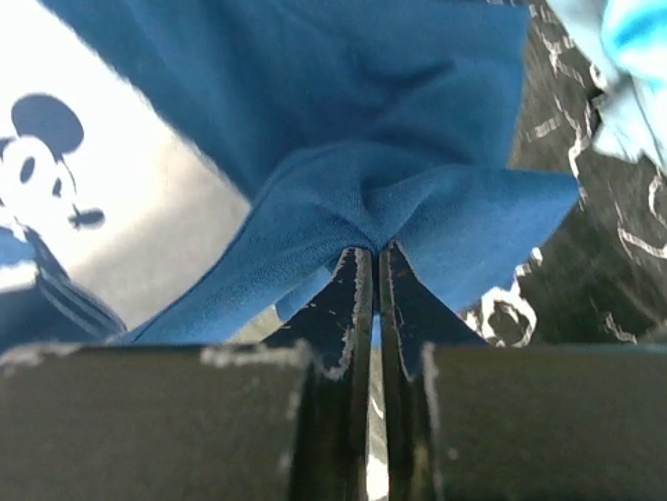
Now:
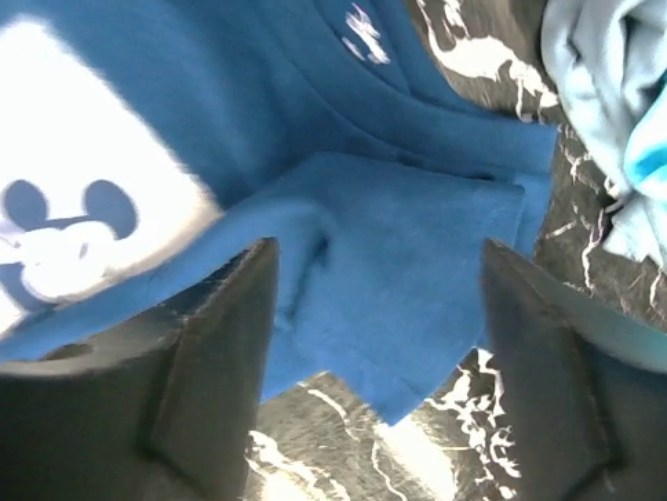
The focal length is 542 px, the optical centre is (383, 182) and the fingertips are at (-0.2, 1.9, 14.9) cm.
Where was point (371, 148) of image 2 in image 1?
[319, 43]
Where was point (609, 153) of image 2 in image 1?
[591, 34]
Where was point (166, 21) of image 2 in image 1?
out of view
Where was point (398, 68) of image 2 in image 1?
out of view
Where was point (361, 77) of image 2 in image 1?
out of view
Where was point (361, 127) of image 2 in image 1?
[307, 19]
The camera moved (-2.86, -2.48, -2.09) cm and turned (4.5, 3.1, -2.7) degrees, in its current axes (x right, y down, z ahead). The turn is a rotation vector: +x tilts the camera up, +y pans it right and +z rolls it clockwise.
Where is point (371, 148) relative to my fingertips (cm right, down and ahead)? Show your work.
Same point in image 1: (319, 43)
Lens distortion: small
Without the rotation = (319, 43) rotated by (-4.5, -3.1, 2.7) degrees = (296, 83)
Disparity in x = 296 − 371 = -75 px
Pixels from centre = 296 − 383 = -87 px
Depth = (focal length × move right − pixels from centre × move ahead) / disparity = (542 × (-2.86) − (-87) × (-2.09)) / (-75) = (-1550.12 − 181.83) / (-75) = -1731.95 / (-75) = 23.1 cm
Right of the camera = (x − centre x) × depth / focal length = (371 − 383) × 23.1 / 542 = -0.5 cm
Down from the camera = (y − centre y) × depth / focal length = (148 − 182) × 23.1 / 542 = -1.4 cm
Offset = (right, down, depth) − fingertips = (-0.5, -1.4, 23.1) − (-0.2, 1.9, 14.9) = (-0.3, -3.3, 8.2) cm
Between the fingers? no
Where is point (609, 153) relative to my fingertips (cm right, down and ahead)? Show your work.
Same point in image 1: (591, 34)
Lens distortion: small
Without the rotation = (591, 34) rotated by (-4.5, -3.1, 2.7) degrees = (560, 90)
Disparity in y = 90 − 153 = -63 px
Pixels from centre = 90 − 182 = -92 px
Depth = (focal length × move down − pixels from centre × move ahead) / disparity = (542 × (-2.48) − (-92) × (-2.09)) / (-63) = (-1344.16 − 192.28) / (-63) = -1536.44 / (-63) = 24.4 cm
Right of the camera = (x − centre x) × depth / focal length = (609 − 383) × 24.4 / 542 = 10.2 cm
Down from the camera = (y − centre y) × depth / focal length = (153 − 182) × 24.4 / 542 = -1.3 cm
Offset = (right, down, depth) − fingertips = (10.2, -1.3, 24.4) − (-0.2, 1.9, 14.9) = (10.4, -3.2, 9.5) cm
Between the fingers? no
